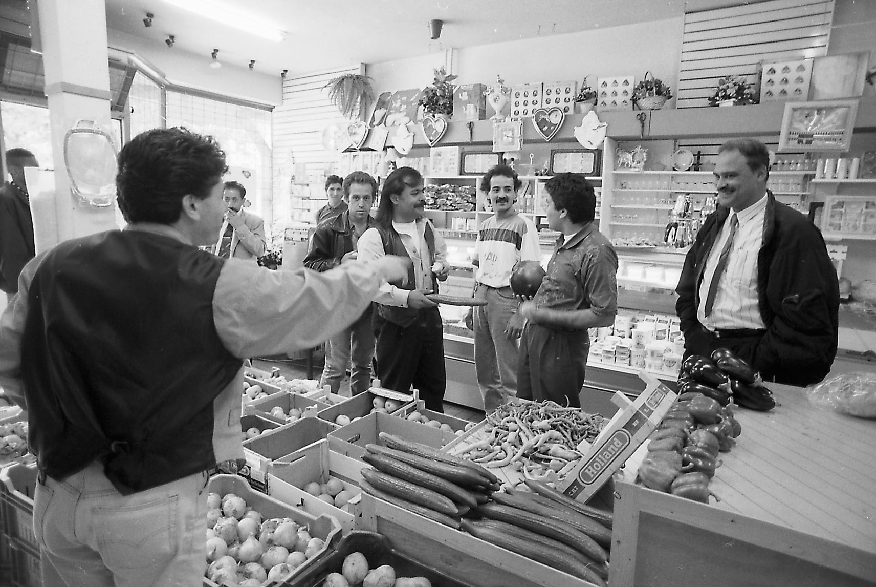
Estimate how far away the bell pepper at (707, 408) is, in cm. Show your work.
Edge pixels: (687, 408), (721, 408)
True size ~ 10.1 cm
Size in the image = 721 - 687 = 34 px
Focal length ~ 530 px
Distance = focal length * true size / size in the image = 530 * 10.1 / 34 = 157.4 cm
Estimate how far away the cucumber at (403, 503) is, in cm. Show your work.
Edge pixels: (359, 483), (460, 529)
True size ~ 36.2 cm
Size in the image = sqrt((460 - 359)**2 + (529 - 483)**2) = 111 px
Distance = focal length * true size / size in the image = 530 * 36.2 / 111 = 172.8 cm
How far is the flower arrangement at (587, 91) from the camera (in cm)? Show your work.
Edge pixels: (586, 76), (586, 101)
True size ~ 29.8 cm
Size in the image = 101 - 76 = 25 px
Distance = focal length * true size / size in the image = 530 * 29.8 / 25 = 631.8 cm
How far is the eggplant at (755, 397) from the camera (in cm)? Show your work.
Edge pixels: (732, 393), (775, 402)
True size ~ 14.7 cm
Size in the image = sqrt((775 - 732)**2 + (402 - 393)**2) = 44 px
Distance = focal length * true size / size in the image = 530 * 14.7 / 44 = 177.1 cm
